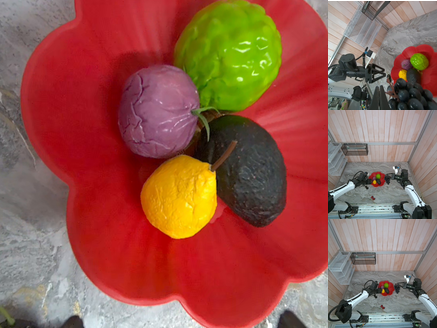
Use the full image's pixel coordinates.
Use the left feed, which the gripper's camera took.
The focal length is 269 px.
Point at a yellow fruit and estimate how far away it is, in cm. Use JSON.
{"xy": [178, 198], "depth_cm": 16.7}
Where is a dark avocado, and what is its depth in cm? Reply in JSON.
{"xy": [253, 172], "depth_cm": 18.4}
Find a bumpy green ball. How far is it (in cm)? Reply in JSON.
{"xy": [230, 52], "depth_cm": 17.1}
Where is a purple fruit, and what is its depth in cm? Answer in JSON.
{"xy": [157, 110], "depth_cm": 16.1}
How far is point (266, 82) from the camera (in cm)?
18.8
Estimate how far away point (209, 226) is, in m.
0.226
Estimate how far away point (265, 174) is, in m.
0.188
